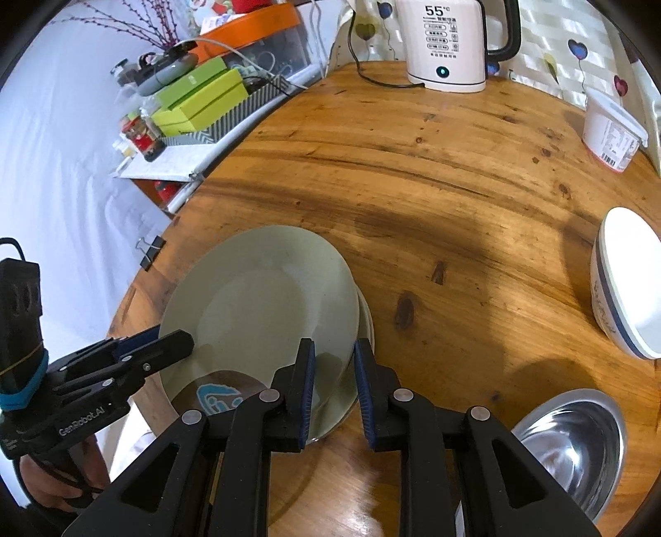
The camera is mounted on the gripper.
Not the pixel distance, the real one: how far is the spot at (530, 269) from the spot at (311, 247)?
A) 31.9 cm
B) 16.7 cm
B
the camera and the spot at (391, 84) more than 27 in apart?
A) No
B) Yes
A
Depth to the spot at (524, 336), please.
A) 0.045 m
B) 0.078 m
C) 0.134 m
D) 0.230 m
C
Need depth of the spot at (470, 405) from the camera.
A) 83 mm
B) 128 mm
B
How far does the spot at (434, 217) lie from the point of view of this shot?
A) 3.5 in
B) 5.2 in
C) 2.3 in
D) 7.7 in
D
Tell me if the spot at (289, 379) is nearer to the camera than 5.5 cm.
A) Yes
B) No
B
